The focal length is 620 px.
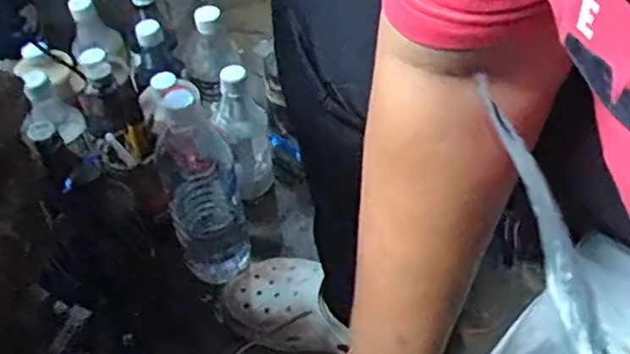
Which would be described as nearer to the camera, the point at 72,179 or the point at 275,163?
the point at 72,179

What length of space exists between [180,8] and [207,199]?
55.9 cm

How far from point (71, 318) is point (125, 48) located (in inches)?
16.56

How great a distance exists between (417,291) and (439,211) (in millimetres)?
49

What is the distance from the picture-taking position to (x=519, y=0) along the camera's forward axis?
235 millimetres

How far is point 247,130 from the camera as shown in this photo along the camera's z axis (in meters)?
0.726

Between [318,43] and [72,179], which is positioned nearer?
[318,43]

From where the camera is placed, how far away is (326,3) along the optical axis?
400 mm

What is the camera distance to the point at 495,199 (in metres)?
0.332

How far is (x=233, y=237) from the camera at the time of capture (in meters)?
0.709

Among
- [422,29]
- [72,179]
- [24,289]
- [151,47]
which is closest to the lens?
[422,29]

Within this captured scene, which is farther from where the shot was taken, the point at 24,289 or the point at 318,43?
the point at 24,289

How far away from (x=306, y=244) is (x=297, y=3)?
0.407 metres

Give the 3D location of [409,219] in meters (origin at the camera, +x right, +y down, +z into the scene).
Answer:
(0.048, 0.022, 0.314)

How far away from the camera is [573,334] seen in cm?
52.1

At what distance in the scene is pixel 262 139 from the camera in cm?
75.0

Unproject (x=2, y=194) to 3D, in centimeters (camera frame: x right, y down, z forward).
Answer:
(-28.1, 1.6, 55.5)

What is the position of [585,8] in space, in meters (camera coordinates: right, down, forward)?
(0.082, -0.051, 0.187)

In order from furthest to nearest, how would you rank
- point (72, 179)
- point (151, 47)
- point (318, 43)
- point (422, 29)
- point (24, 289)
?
point (151, 47) > point (72, 179) > point (24, 289) > point (318, 43) > point (422, 29)

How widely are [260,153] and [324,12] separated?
373 mm

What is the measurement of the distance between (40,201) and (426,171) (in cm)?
42.0

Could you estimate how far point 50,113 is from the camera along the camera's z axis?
735 millimetres

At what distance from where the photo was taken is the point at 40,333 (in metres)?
0.613
